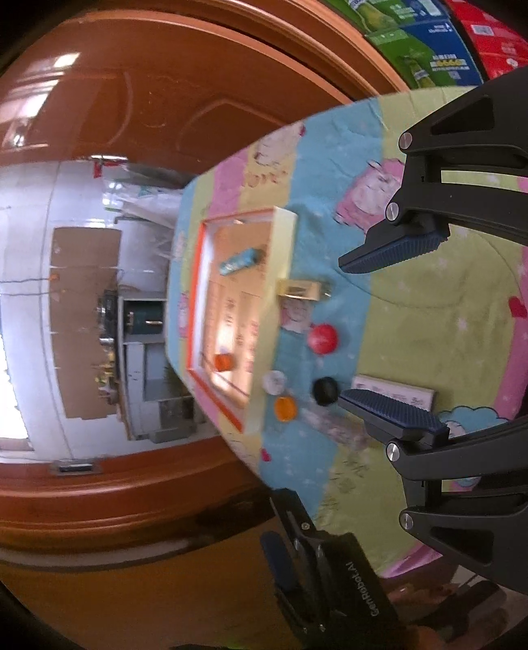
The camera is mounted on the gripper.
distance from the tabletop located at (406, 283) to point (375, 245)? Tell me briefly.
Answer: 4.8 inches or so.
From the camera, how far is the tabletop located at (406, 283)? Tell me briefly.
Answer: It's roughly 7.2 inches from the lens.
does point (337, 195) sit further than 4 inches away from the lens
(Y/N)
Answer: Y.
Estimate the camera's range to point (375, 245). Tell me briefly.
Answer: 3.3 inches or so.
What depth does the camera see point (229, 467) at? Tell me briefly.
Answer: Around 15.1 inches.
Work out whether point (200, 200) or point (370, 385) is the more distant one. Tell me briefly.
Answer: My answer is point (200, 200).
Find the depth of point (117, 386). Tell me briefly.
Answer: Roughly 64.9 inches.
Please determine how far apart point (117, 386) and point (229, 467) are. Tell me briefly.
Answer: Close to 68.8 inches.
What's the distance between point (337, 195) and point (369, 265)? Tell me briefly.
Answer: Just about 6.7 inches.
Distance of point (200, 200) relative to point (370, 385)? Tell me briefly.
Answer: Looks like 21.2 inches.
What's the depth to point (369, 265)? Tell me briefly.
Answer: 3.9 inches or so.
